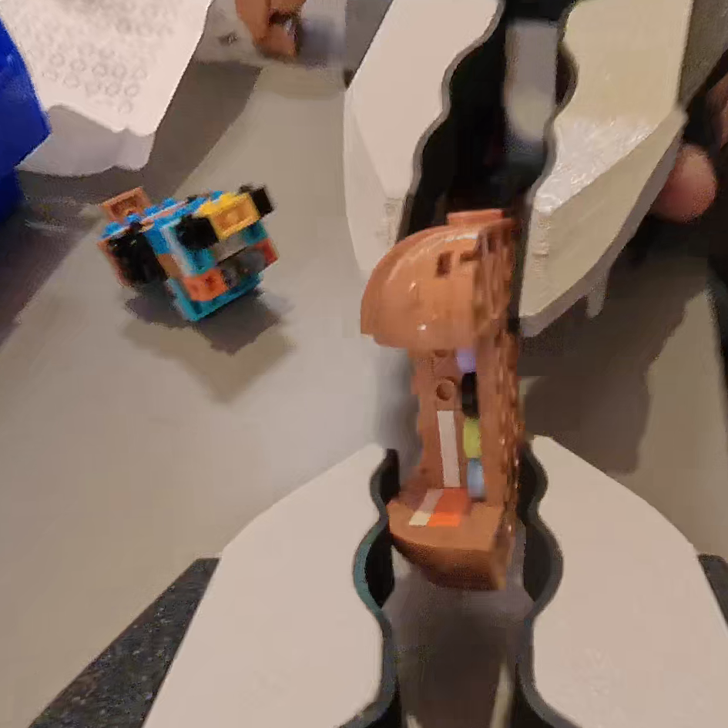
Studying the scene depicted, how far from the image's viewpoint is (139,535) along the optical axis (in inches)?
7.23

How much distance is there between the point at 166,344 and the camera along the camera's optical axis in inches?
9.38

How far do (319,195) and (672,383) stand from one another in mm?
173

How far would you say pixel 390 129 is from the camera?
14.6 centimetres

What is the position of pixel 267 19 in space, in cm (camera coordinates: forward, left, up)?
(37.7, 4.2, 16.7)

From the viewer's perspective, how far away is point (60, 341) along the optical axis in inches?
9.39

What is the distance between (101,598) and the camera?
0.17m

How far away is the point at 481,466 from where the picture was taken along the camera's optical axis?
0.12 meters

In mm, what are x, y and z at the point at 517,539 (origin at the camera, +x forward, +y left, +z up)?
(177, -48, -55)

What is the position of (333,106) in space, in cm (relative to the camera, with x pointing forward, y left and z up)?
(35.8, 0.9, 12.2)

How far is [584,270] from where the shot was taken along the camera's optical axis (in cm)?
12.3

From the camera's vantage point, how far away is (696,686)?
0.201 ft

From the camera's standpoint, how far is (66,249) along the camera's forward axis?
273 millimetres
